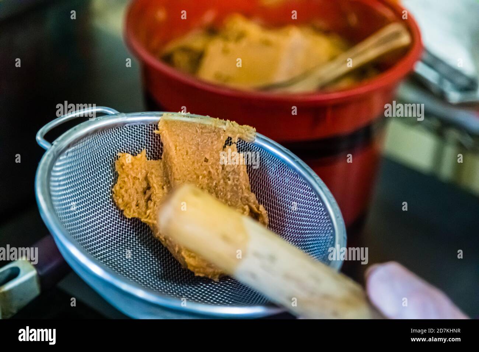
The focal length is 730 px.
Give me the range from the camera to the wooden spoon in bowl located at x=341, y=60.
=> 54.9 centimeters.
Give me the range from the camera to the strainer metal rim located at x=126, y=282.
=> 35.2 centimeters.
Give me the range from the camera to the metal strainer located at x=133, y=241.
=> 40.5 centimeters.
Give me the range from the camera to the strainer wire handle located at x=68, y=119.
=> 39.3 centimeters.
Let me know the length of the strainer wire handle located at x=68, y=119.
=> 4.3 centimeters.
